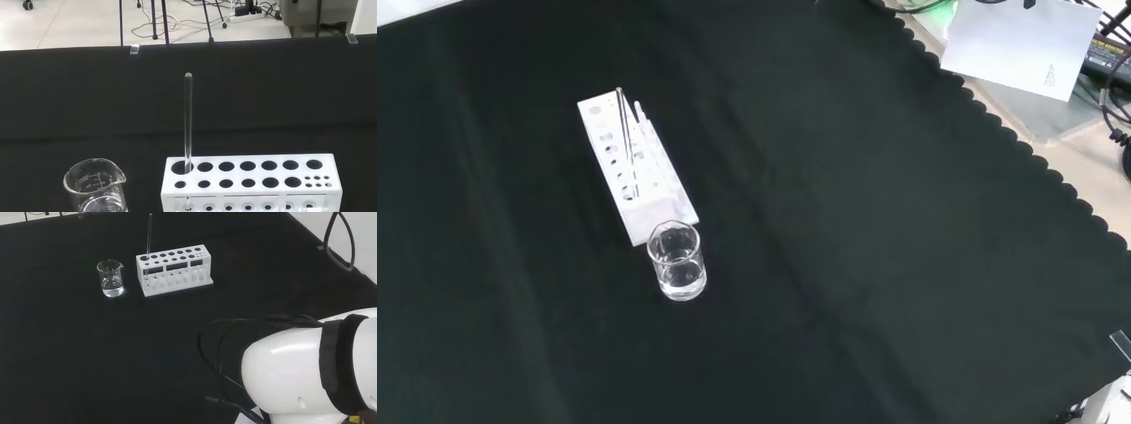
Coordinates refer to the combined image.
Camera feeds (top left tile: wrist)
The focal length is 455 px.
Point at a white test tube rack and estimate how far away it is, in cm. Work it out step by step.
Location: (250, 203)
Edges: (163, 206), (341, 203)
Apparent size = √((341 − 163)² + (206 − 203)²) = 178 px
True size ≈ 22.7 cm
Distance from the camera = focal length × true size / apparent size = 455 × 22.7 / 178 = 58.0 cm
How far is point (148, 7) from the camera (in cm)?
301.3
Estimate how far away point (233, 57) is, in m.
1.003
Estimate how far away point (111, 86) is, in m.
0.927
